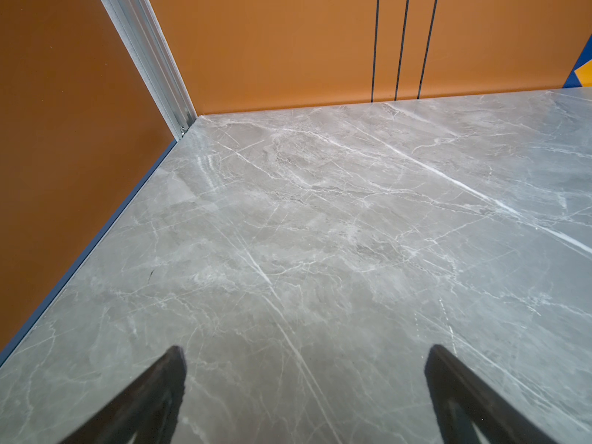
Q1. hey which is further back, pixel (171,343) or pixel (143,137)
A1. pixel (143,137)

Q2. Which of these two is further from the camera: pixel (208,130), pixel (355,226)?
A2. pixel (208,130)

Q3. Check: pixel (100,184) nearer than 60 centimeters to camera? (yes/no)
A3. Yes

Q4. Could you estimate how far pixel (589,224) is from the camera in centimetres? A rough figure will do.
A4. 18

